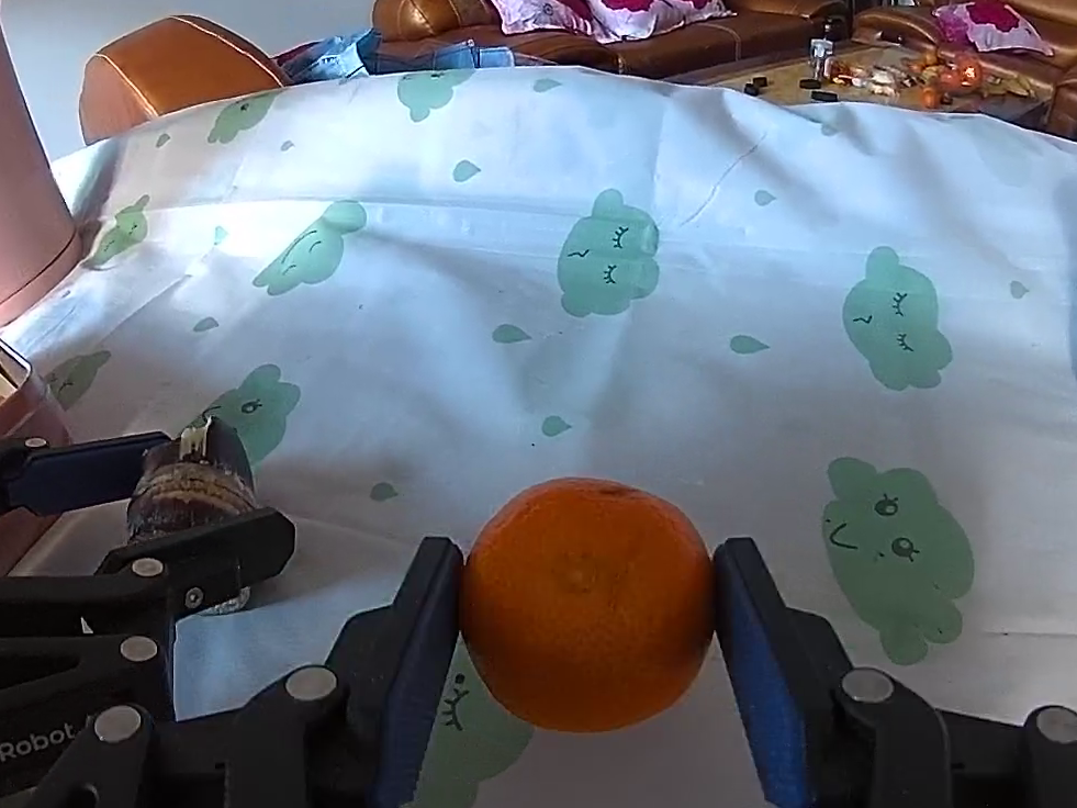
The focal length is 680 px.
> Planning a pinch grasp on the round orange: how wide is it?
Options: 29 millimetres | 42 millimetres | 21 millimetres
42 millimetres
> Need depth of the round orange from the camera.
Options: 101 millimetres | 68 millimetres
101 millimetres
